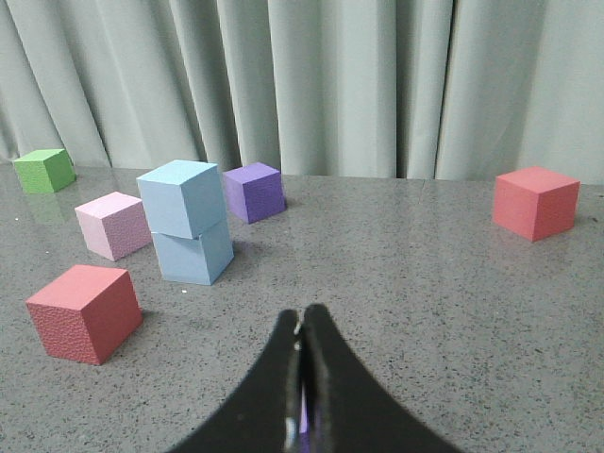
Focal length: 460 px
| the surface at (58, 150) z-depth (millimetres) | 828 |
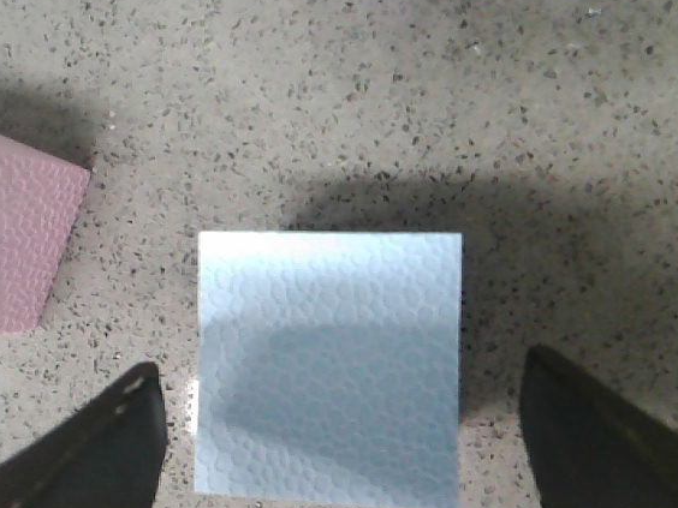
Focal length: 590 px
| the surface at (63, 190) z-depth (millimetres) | 196 |
